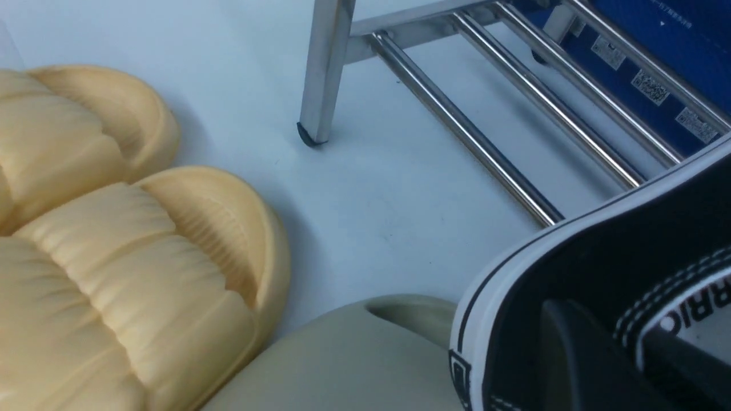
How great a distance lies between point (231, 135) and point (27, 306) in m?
0.161

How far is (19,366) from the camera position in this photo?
155 mm

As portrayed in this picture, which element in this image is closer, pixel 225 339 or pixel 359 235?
pixel 225 339

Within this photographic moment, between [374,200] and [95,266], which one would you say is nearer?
[95,266]

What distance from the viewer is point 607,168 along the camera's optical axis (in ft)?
0.874

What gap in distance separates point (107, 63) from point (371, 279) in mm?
213

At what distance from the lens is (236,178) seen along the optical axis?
248mm

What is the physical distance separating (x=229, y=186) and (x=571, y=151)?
0.235 metres

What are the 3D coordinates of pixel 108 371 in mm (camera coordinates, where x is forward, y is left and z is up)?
(165, 82, -52)

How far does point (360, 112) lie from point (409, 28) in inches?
2.93

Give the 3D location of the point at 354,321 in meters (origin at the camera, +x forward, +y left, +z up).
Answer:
(0.205, 0.004, -0.044)

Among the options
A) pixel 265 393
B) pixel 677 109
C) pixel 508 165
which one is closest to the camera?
pixel 265 393

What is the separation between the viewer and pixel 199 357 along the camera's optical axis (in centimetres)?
18.7

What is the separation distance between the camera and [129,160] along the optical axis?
0.252 metres

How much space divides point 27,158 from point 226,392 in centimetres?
12.7

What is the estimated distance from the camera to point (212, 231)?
239 millimetres

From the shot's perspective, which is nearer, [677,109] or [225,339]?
[225,339]

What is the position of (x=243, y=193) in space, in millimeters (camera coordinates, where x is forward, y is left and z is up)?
(245, 58, 8)

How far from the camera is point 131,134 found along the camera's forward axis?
265mm

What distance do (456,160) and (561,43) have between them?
15.7 cm

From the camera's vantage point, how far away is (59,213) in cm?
19.7

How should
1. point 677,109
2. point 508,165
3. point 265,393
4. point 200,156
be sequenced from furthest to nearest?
1. point 677,109
2. point 200,156
3. point 508,165
4. point 265,393

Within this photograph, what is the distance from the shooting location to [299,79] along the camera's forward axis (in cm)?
34.5
